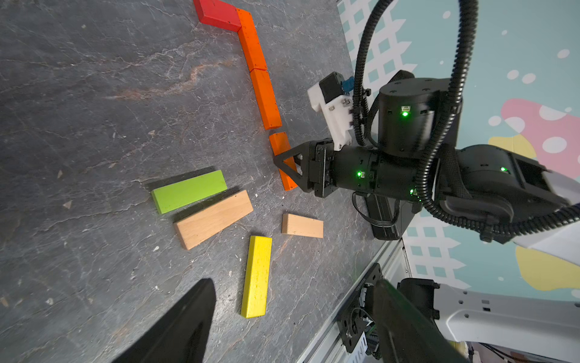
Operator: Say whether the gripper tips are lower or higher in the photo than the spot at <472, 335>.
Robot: In the photo, the gripper tips appear higher than the spot at <472, 335>.
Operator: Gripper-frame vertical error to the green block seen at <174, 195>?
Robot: It's 0.024 m down in the gripper's frame.
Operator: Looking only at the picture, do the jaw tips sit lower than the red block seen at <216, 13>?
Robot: Yes.
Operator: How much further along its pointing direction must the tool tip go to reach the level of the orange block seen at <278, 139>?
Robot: 0.260 m ahead.
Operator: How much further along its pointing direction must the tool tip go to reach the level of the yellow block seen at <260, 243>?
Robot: 0.142 m ahead.
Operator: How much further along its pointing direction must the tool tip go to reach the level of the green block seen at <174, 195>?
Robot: 0.117 m ahead.
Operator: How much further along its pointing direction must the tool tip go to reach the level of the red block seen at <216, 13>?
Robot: 0.288 m ahead.
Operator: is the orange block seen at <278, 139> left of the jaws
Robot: Yes.
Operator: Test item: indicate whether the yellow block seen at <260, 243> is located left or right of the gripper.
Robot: It's left for the yellow block seen at <260, 243>.
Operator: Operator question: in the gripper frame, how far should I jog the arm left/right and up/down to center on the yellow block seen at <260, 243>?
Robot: Move 0.042 m left and 0.110 m down.
